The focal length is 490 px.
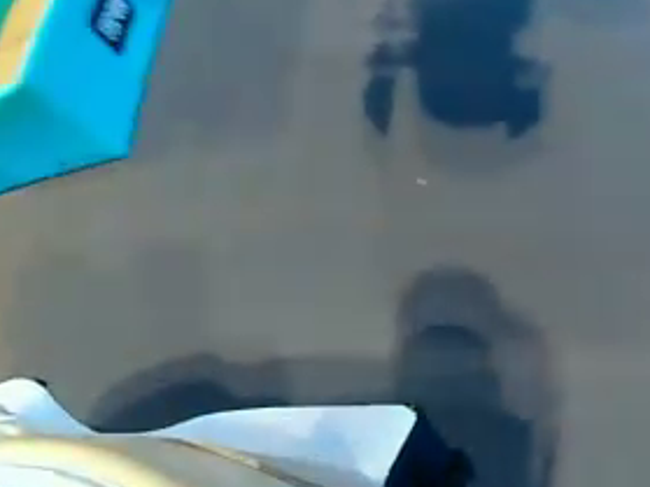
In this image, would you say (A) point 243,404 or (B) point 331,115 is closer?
(A) point 243,404

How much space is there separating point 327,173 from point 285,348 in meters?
0.126

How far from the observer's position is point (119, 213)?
1.281 ft

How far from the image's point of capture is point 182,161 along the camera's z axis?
1.269 feet

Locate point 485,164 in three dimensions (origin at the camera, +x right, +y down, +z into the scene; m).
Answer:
(0.109, -0.058, 0.330)

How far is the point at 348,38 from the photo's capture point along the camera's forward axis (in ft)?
1.259

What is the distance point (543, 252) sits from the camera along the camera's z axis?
305 millimetres

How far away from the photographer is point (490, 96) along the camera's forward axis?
34.3 cm

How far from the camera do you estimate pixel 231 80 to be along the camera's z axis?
1.305 feet

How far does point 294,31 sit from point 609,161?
0.272 m

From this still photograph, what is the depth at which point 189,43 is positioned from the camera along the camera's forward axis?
42.3 centimetres

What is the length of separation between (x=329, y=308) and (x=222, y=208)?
114 mm

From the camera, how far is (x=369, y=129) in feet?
1.168

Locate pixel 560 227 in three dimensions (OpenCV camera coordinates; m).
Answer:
(0.156, -0.016, 0.307)

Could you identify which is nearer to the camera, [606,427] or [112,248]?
[606,427]

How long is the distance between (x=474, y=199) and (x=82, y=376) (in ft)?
1.088

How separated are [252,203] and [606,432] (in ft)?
0.964

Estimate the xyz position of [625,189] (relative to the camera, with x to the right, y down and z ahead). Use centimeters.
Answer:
(20.7, -4.8, 30.3)

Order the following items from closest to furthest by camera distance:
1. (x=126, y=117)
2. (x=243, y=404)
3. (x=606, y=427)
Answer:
(x=606, y=427)
(x=243, y=404)
(x=126, y=117)

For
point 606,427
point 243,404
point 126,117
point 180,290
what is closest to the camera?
point 606,427

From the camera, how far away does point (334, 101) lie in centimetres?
36.9

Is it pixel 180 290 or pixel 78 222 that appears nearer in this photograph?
pixel 180 290

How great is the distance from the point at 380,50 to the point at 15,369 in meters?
0.417
